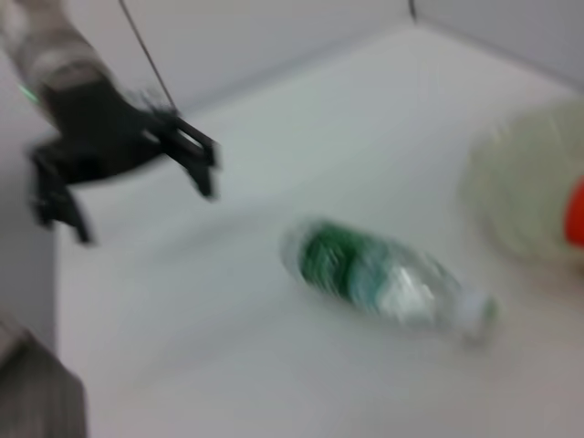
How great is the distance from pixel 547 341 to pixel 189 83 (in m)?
0.64

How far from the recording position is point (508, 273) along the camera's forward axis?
1.434 ft

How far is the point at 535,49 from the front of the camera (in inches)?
25.50

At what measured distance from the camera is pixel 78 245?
650 mm

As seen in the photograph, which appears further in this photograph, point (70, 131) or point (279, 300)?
point (279, 300)

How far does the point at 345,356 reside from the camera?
421 millimetres

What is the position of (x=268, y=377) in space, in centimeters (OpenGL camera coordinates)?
(-2.3, -12.1, -42.7)

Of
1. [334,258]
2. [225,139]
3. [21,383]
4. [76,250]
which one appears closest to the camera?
[334,258]

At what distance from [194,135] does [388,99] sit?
333 mm

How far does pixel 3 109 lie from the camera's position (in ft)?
2.48

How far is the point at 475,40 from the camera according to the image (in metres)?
0.75

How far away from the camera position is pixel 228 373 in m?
0.44

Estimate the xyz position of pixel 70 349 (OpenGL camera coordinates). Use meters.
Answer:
(-0.211, -0.119, -0.516)

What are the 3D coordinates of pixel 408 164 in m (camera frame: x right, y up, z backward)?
(0.116, 0.059, -0.585)

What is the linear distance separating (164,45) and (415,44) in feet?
1.19

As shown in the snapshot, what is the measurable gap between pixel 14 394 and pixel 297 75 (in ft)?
4.32

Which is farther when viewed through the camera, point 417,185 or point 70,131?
point 417,185

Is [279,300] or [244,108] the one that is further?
[244,108]

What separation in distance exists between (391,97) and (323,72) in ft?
0.52

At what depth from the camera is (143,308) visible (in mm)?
530

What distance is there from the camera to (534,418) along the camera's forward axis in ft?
1.14

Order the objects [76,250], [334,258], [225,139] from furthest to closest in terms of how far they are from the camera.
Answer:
[225,139] → [76,250] → [334,258]

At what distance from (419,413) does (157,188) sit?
17.77 inches
